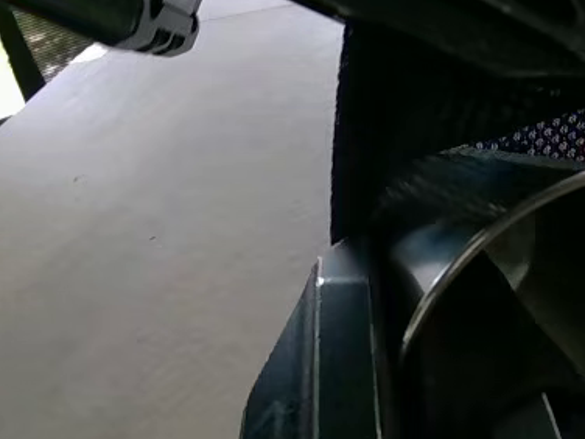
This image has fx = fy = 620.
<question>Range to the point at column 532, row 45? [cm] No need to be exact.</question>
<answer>roughly 7 cm</answer>
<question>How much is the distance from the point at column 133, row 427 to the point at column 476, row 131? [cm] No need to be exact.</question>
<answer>roughly 14 cm</answer>
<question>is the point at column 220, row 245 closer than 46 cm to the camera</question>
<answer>yes</answer>
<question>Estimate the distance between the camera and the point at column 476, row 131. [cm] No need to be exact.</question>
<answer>roughly 9 cm</answer>
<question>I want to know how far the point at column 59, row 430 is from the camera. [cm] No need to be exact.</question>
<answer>roughly 20 cm</answer>
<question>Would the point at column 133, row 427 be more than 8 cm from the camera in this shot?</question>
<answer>yes</answer>
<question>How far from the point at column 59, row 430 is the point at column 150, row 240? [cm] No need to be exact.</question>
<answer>roughly 8 cm</answer>
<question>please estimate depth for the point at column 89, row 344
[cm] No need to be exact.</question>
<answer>roughly 23 cm</answer>
